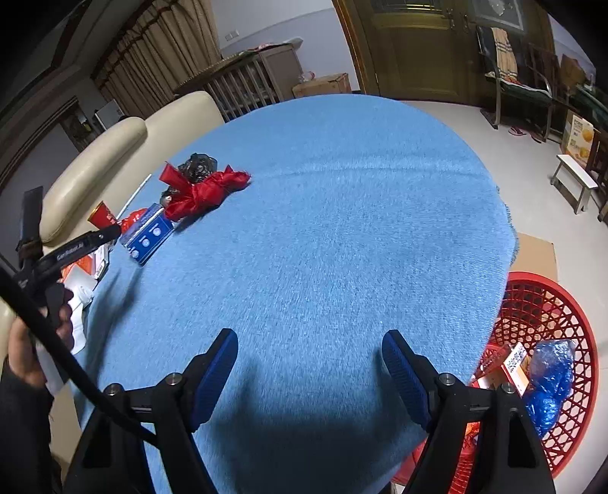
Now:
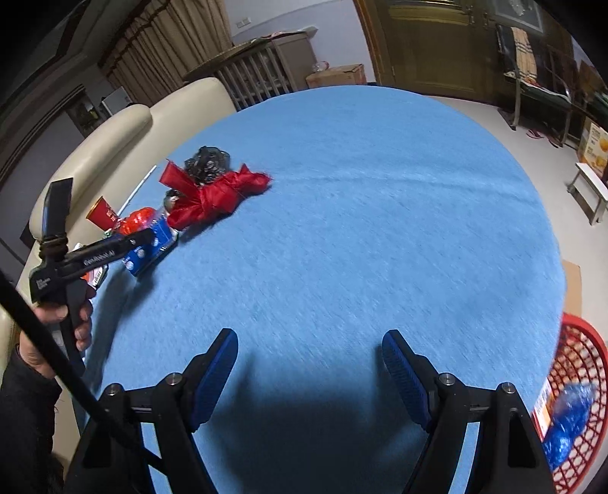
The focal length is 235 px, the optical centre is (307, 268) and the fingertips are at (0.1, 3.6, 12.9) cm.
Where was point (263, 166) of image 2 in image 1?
[244, 167]
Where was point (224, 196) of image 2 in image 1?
[212, 191]
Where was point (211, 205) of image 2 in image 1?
[201, 199]
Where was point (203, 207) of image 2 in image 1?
[195, 200]
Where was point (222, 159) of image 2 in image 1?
[210, 164]
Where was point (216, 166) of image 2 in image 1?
[205, 170]
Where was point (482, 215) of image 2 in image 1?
[423, 189]
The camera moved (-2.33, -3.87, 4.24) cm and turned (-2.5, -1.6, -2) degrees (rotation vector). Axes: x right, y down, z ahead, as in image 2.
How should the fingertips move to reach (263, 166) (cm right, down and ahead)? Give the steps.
In image 1: (244, 167)
Lens distortion: too large to triangulate
Depth ~ 29.3 cm
Right of the camera ~ -6.0 cm
Down from the camera ~ -13.9 cm
From the fingertips = (right, down, depth) - fingertips = (-6.0, -13.9, 29.3) - (0.1, 3.6, 12.9) = (-6.1, -17.5, 16.4) cm
Would the fingertips close on that exact spot? no
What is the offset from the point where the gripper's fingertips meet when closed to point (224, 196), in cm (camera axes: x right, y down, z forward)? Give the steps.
In image 1: (212, 191)
Lens distortion: too large to triangulate
Depth ~ 23.2 cm
Right of the camera ~ -8.9 cm
Down from the camera ~ -7.8 cm
From the fingertips = (right, down, depth) - fingertips = (-8.9, -7.8, 23.2) - (0.1, 3.6, 12.9) = (-9.0, -11.4, 10.3) cm
Would the fingertips close on that exact spot? no
